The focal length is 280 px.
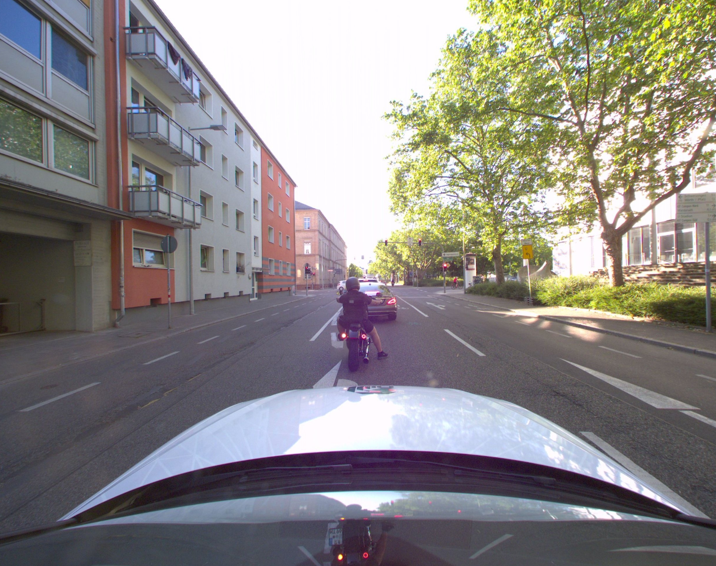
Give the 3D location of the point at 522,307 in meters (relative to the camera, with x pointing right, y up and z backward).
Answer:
(8.11, -1.19, -13.65)

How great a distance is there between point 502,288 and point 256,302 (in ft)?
56.3

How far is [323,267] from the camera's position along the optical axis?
54344 millimetres

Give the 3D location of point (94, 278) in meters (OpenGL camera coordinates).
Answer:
(-8.30, 0.15, -9.21)

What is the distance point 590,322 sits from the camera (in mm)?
9006

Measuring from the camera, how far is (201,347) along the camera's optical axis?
710 cm

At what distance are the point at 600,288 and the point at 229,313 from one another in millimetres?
16684

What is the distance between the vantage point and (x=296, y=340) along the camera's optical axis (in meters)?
7.53

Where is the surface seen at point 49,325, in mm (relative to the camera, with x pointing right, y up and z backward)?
(-9827, -1345, -9409)

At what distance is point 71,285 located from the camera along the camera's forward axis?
30.7 ft

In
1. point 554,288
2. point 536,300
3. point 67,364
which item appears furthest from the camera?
point 536,300

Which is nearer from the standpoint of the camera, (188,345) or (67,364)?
(67,364)

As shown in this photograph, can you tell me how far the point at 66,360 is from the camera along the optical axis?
6.37 metres

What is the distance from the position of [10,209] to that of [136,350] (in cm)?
461

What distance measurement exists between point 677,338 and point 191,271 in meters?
16.9

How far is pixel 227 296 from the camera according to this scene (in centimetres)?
1729

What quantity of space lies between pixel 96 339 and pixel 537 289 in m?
18.2

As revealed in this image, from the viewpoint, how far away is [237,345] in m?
7.35

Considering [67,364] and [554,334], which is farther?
[554,334]

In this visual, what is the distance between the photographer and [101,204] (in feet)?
31.0

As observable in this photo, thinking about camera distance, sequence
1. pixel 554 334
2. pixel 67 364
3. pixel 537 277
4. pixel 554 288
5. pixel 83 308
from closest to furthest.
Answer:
1. pixel 67 364
2. pixel 554 334
3. pixel 83 308
4. pixel 554 288
5. pixel 537 277

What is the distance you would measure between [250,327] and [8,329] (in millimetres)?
7232

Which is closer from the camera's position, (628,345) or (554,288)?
(628,345)
